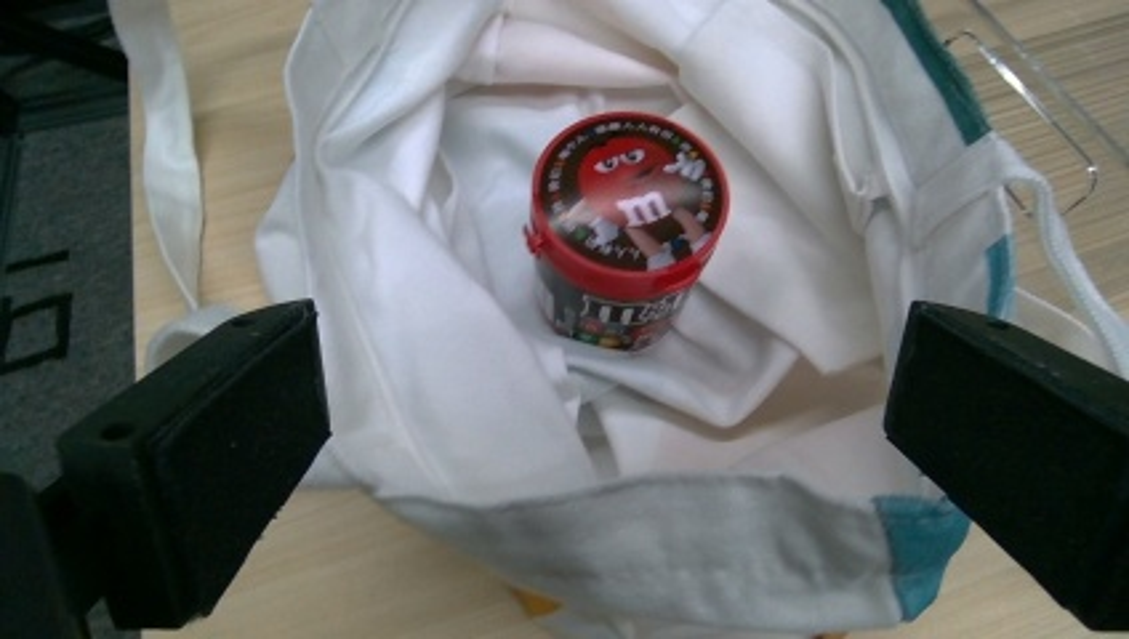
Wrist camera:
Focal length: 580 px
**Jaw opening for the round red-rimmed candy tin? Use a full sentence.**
Width-wise, the round red-rimmed candy tin comes in at 0.058 m.

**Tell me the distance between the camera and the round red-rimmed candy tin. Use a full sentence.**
The estimated depth of the round red-rimmed candy tin from the camera is 0.180 m.

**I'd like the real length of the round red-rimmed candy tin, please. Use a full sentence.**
Lengthwise, the round red-rimmed candy tin comes in at around 0.081 m.

